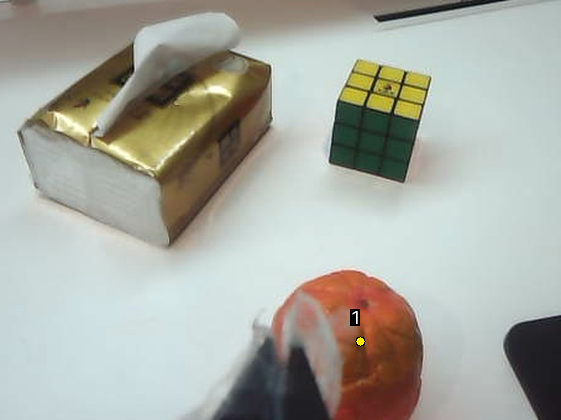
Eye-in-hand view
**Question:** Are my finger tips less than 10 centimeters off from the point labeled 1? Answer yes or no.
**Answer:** No.

